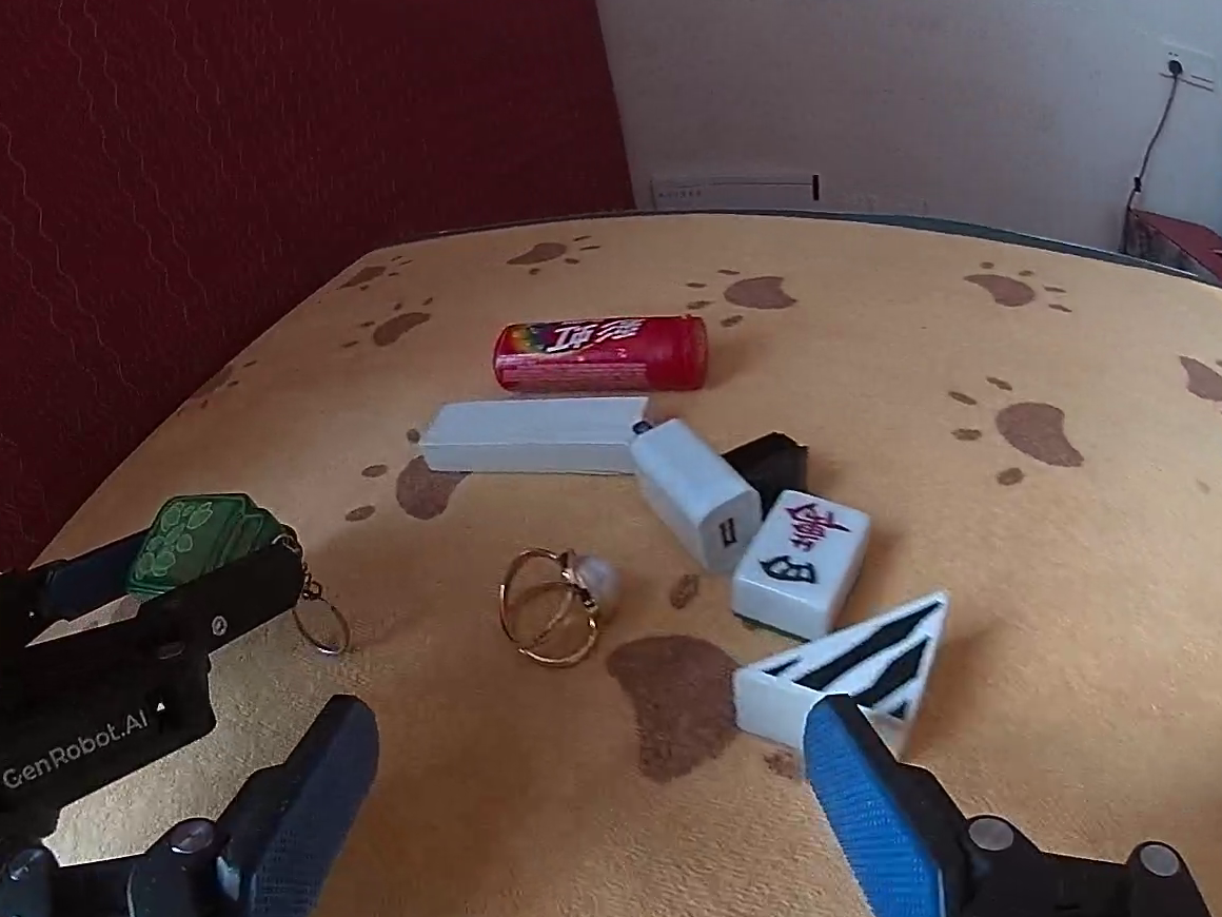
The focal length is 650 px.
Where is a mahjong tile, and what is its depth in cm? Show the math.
Position in the image: (803, 565)
Endpoints: (749, 542), (853, 588)
Size in the image = √((853 − 749)² + (588 − 542)²) = 114 px
Actual size ≈ 3.2 cm
Depth = focal length × actual size / size in the image = 650 × 3.2 / 114 = 18.2 cm
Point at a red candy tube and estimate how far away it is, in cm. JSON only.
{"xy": [603, 354], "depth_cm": 26.3}
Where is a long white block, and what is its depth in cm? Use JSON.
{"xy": [534, 435], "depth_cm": 24.4}
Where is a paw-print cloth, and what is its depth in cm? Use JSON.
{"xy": [1136, 742], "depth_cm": 12.5}
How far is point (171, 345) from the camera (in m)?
0.396
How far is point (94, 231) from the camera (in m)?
0.316
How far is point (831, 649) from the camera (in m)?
0.140
